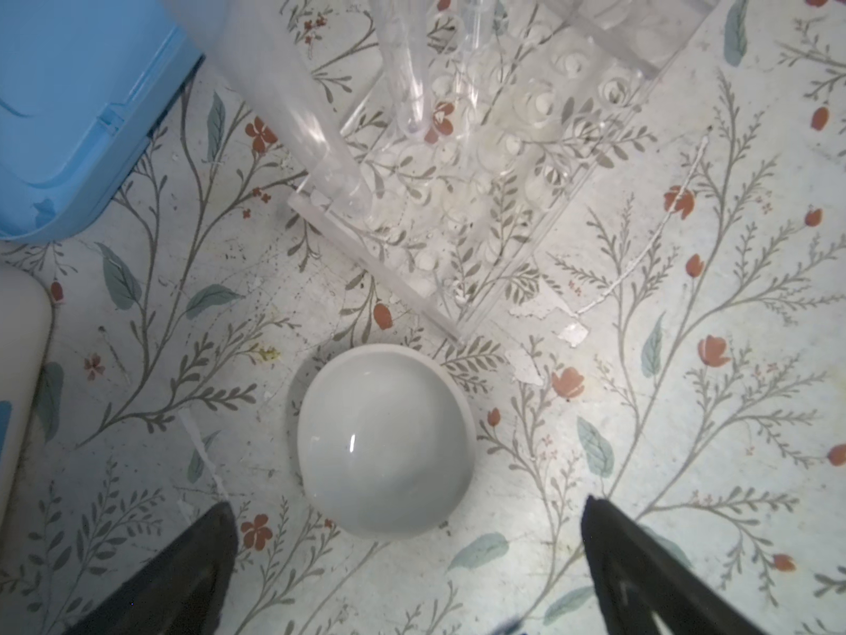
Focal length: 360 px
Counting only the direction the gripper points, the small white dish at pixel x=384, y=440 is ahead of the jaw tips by 45 millimetres.
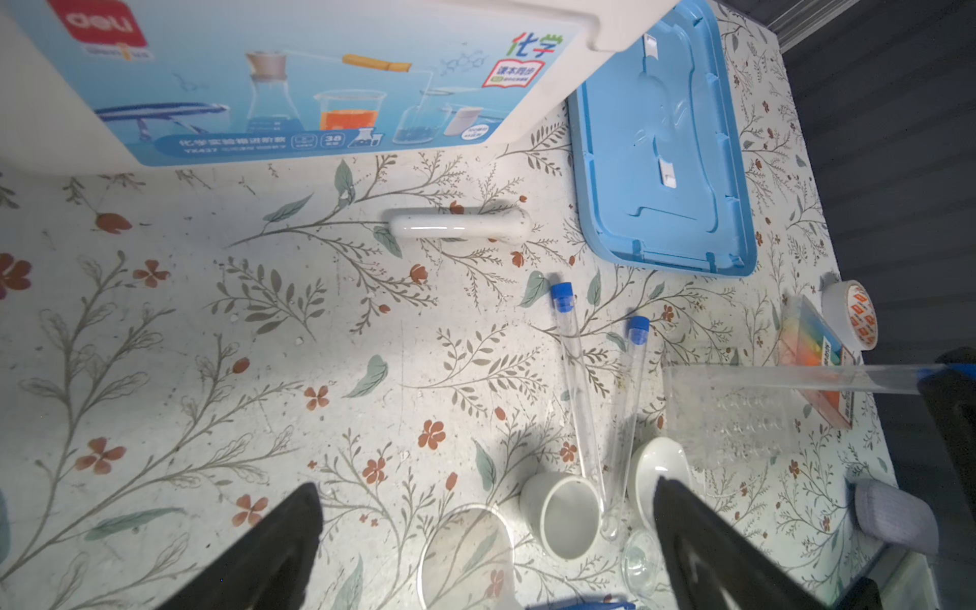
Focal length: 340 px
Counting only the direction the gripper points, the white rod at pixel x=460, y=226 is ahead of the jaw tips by 161 millimetres.
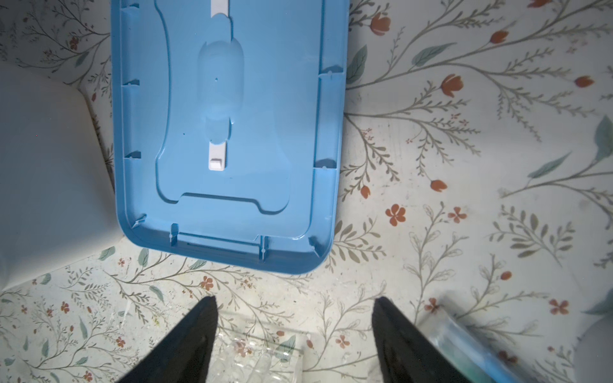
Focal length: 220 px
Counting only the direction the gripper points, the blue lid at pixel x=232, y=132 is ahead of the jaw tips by 153 millimetres.
